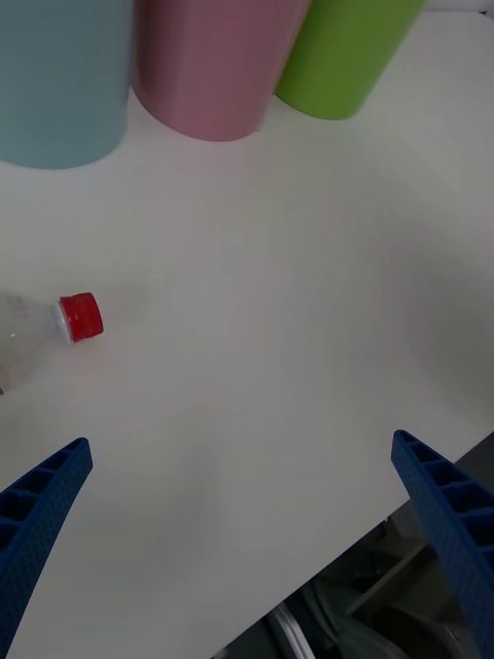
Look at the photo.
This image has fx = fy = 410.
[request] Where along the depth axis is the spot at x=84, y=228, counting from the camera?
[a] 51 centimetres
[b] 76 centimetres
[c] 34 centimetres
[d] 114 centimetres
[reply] [c] 34 centimetres
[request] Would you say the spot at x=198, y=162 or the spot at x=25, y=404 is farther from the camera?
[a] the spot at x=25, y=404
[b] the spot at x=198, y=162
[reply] [b] the spot at x=198, y=162
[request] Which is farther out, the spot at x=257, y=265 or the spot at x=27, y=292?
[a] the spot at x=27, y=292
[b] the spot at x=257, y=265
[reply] [b] the spot at x=257, y=265
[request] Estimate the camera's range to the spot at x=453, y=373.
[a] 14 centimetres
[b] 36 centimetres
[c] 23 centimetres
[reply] [b] 36 centimetres
